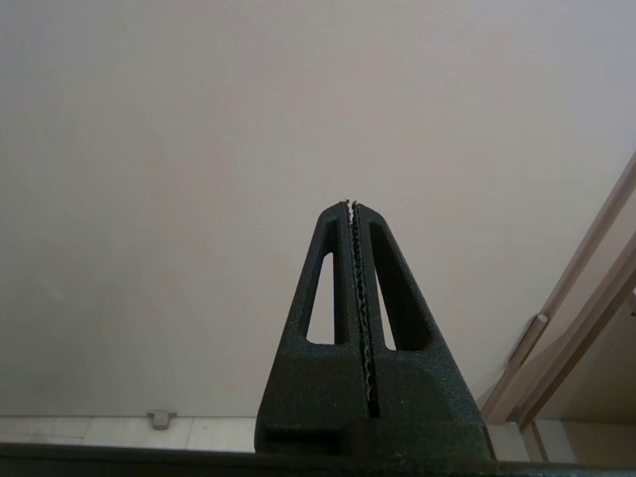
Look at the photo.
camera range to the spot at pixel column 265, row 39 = 370 millimetres.
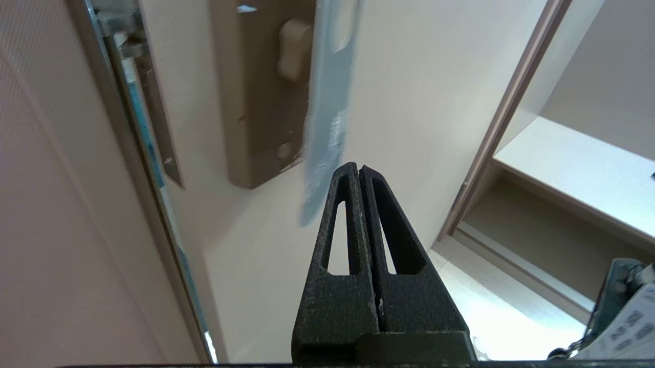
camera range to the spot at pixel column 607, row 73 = 1169 millimetres.
